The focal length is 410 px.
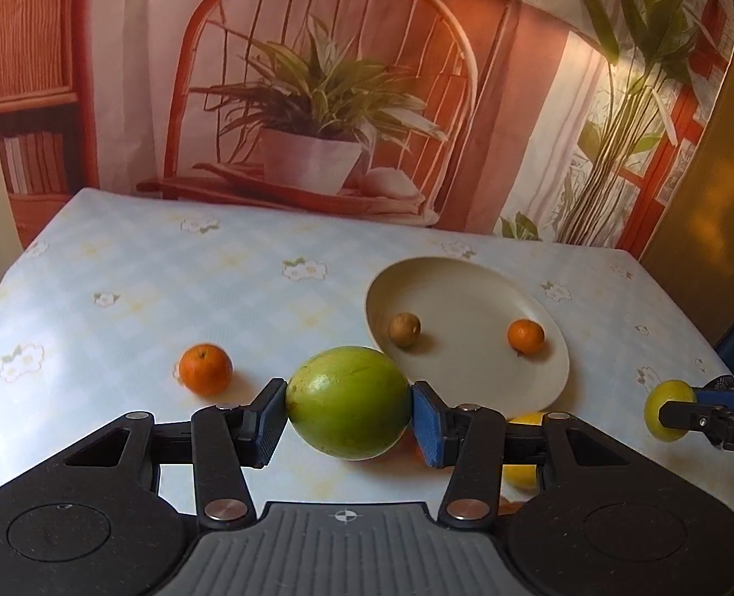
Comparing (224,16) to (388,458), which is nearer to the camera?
(388,458)

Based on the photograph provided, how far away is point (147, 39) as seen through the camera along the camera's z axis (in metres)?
0.393

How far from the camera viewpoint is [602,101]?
529 mm

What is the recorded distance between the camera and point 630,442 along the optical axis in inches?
12.49

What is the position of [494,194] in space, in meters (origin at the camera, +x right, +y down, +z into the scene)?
(0.208, -0.166, 0.636)

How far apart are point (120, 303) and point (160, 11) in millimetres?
367

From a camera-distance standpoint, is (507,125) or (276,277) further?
(507,125)

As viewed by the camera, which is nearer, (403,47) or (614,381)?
(614,381)

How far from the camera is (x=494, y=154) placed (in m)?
0.582

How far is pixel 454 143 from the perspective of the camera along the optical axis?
0.558 m

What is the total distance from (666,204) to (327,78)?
703mm

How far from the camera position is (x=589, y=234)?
0.701 m

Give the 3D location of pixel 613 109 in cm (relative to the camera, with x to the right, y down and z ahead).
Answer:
(40.9, -30.4, 53.5)

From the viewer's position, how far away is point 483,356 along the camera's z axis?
0.361m

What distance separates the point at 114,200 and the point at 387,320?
1.213 ft

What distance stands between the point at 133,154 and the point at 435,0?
18.12 inches

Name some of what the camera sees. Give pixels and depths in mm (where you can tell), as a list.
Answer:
- green fruit (348, 402): 129 mm
- small brown fruit (404, 329): 332 mm
- yellow fruit (522, 469)
- cream plate (464, 282): 426 mm
- table (161, 277): 353 mm

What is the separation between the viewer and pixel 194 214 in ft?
1.453
